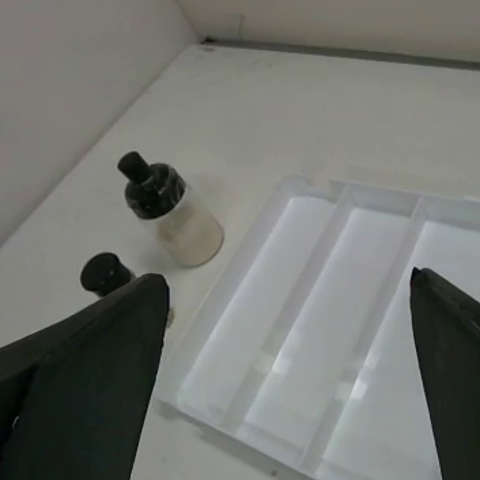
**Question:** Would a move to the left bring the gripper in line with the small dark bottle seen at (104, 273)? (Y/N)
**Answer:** Y

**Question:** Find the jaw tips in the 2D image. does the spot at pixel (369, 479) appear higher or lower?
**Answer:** lower

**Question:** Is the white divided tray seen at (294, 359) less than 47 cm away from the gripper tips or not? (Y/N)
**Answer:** Y

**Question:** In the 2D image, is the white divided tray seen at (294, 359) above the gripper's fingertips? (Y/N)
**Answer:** N

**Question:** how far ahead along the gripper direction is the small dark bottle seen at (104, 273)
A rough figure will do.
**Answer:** 0.19 m

